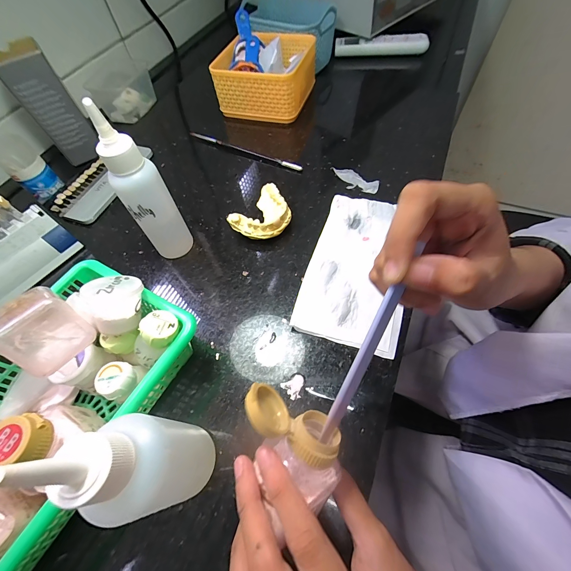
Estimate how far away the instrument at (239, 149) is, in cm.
39.4
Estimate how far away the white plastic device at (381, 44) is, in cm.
54.9
